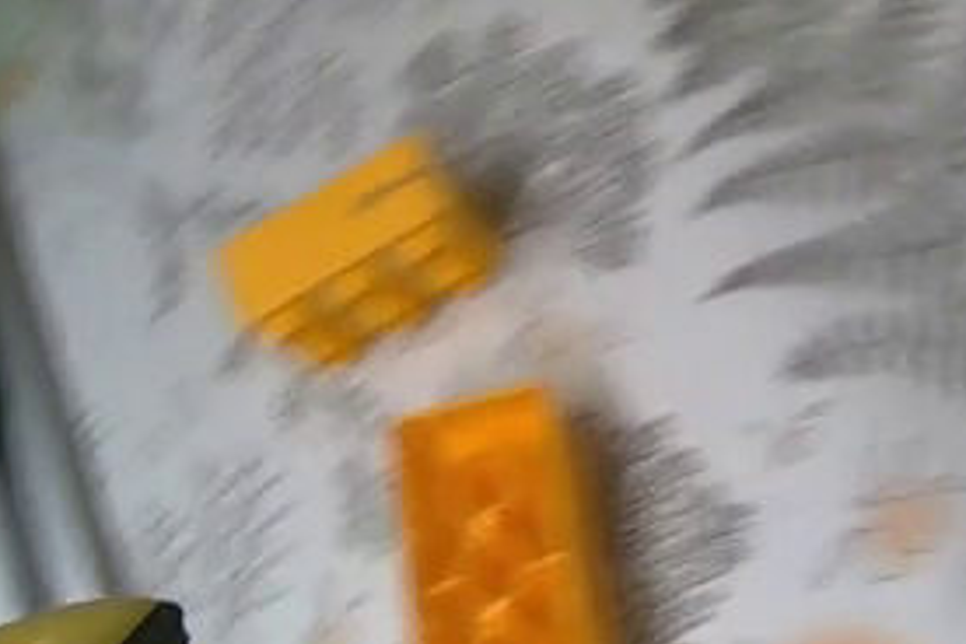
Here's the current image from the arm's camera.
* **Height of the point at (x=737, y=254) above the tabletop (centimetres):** 0.0
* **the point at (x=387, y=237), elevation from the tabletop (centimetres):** 3.1
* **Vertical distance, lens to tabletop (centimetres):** 25.9
